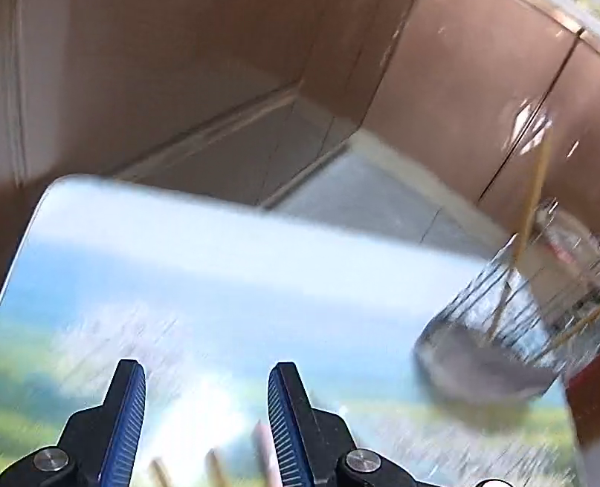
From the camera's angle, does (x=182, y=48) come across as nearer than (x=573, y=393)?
Yes

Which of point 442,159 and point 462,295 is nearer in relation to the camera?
point 462,295

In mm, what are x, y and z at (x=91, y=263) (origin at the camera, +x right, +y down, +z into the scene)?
(-179, 17, 366)

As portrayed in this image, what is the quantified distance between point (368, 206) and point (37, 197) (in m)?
1.048

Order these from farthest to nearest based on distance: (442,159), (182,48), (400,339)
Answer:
(442,159), (182,48), (400,339)

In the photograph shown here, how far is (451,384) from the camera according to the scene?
39.1 centimetres

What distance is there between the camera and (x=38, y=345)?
0.299 meters

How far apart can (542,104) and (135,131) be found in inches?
43.41

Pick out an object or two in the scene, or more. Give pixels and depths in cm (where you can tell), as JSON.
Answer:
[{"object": "small table", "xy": [197, 283], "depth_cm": 39.4}, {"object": "wire basket", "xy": [494, 335]}]

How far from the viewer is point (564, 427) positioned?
43.2cm

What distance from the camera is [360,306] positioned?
44.4cm

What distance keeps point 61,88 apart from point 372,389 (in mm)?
388

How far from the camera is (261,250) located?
1.466 ft

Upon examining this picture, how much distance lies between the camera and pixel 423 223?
1386 mm

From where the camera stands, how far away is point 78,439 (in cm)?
7.5

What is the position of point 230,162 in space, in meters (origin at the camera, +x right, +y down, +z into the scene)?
(-0.118, -0.142, 0.783)

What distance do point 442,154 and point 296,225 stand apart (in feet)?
3.351

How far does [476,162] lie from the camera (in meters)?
1.318
